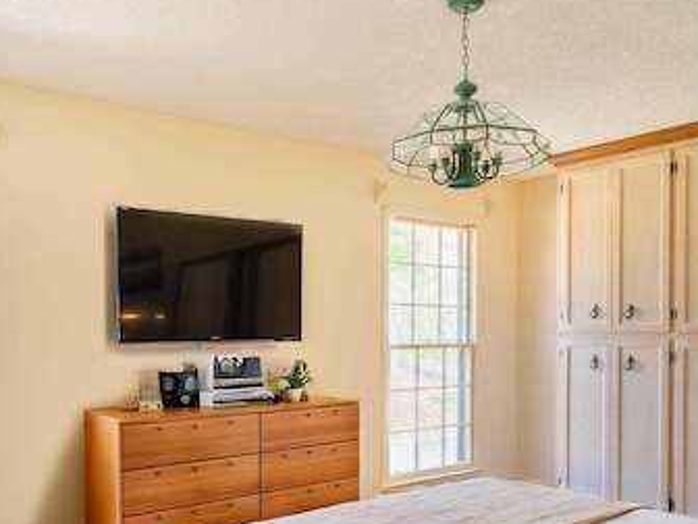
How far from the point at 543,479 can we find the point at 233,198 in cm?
337

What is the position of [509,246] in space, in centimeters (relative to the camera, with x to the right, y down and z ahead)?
(130, -11, 557)

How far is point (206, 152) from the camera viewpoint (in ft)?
12.9

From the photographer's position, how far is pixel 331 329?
4.41 metres

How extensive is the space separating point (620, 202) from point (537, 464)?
221cm

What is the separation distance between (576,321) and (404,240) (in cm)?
132

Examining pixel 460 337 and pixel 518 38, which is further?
pixel 460 337

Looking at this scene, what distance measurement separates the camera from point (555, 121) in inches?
160

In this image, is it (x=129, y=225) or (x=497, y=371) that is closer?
(x=129, y=225)

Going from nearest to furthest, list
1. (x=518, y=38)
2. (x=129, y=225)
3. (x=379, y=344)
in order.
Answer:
(x=518, y=38)
(x=129, y=225)
(x=379, y=344)

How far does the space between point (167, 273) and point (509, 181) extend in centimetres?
316

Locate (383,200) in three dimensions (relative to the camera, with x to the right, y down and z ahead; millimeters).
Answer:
(226, -421, 4775)

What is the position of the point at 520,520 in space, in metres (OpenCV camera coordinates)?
(0.62, 0.95, 2.37)

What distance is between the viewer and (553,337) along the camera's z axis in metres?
5.28

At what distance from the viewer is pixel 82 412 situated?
3337 millimetres

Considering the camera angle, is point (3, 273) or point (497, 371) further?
point (497, 371)

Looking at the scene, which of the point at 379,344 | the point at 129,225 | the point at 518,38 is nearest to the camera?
the point at 518,38

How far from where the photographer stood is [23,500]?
3114 mm

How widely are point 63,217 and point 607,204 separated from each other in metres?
3.40

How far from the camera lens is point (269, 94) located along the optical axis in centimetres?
352

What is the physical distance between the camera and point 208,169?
3928 millimetres

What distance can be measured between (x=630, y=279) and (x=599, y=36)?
76.9 inches

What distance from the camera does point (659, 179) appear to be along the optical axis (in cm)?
431
